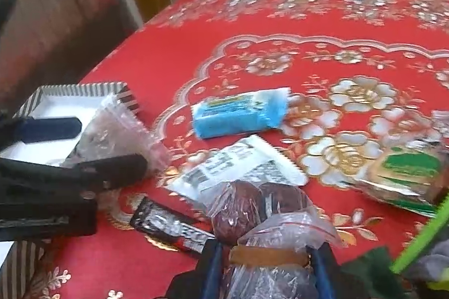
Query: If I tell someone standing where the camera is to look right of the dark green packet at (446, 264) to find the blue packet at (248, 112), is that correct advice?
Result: No
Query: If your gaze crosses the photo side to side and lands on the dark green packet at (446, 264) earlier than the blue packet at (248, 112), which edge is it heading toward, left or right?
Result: Left
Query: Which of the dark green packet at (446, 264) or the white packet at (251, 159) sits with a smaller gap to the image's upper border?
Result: The white packet
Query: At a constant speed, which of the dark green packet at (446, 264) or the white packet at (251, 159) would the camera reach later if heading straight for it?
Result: The white packet
